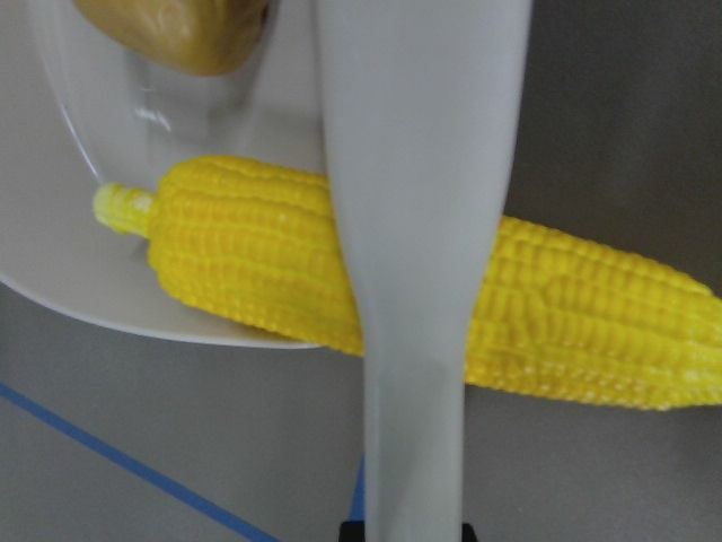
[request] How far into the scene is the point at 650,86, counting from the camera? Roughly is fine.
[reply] 14 centimetres.
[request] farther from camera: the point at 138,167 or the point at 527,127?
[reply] The point at 138,167.
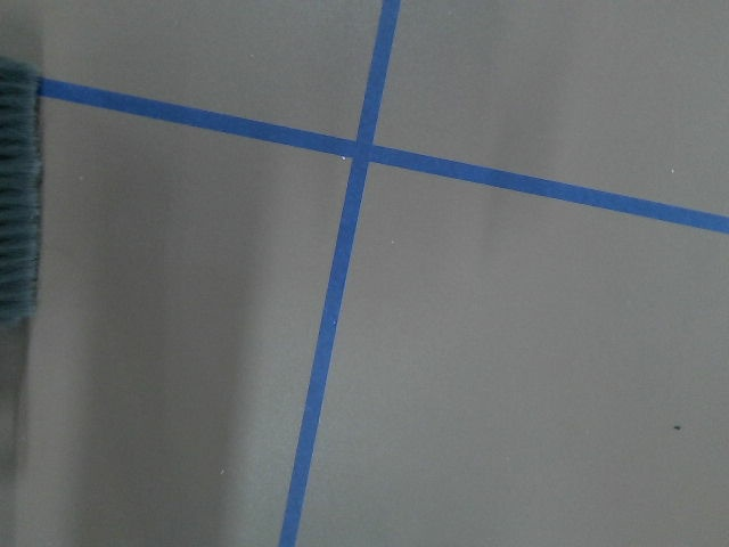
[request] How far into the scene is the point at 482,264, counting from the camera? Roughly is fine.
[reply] 32 centimetres.
